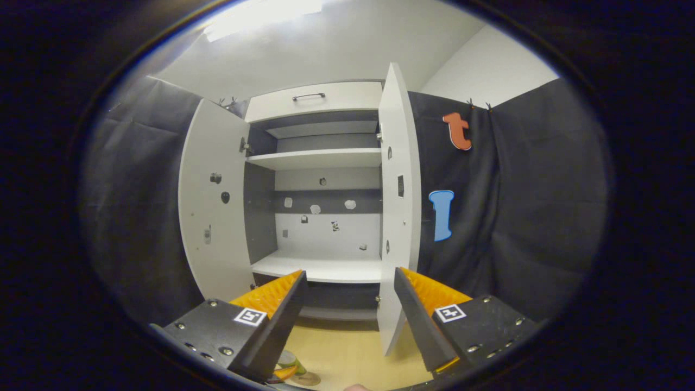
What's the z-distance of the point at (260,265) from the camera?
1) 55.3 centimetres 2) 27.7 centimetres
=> 1)
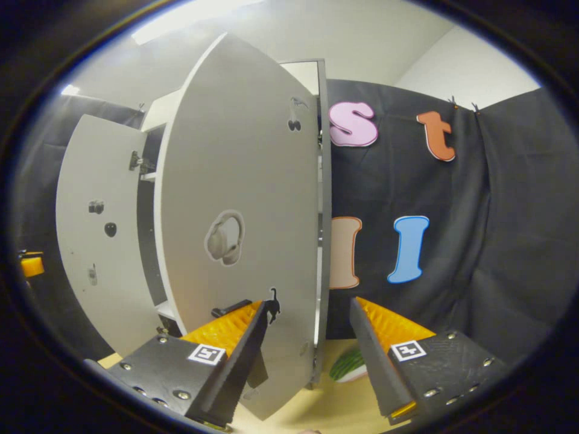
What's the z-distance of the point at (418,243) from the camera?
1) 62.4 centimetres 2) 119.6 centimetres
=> 1)
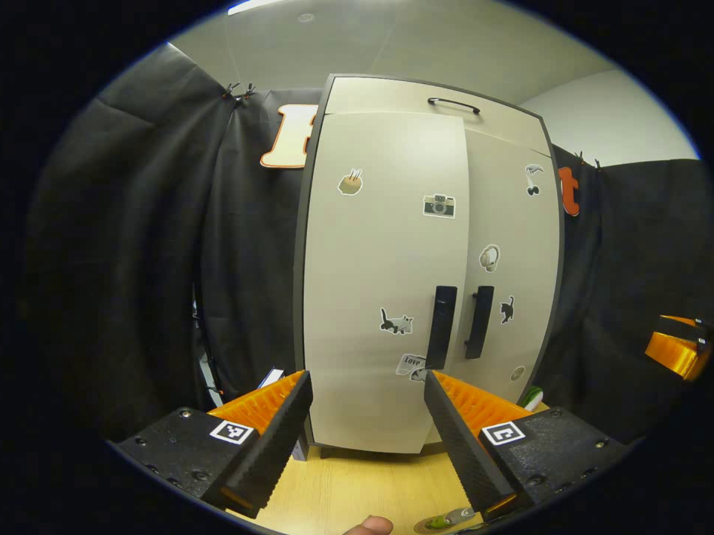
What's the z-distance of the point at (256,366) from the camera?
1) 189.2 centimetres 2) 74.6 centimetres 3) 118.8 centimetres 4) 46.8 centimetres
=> 2)
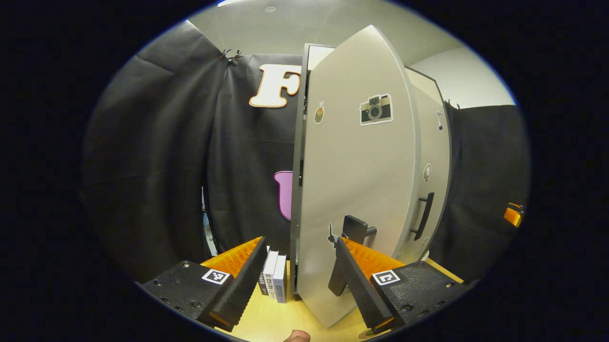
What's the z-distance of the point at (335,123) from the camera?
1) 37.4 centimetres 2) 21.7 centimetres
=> 2)
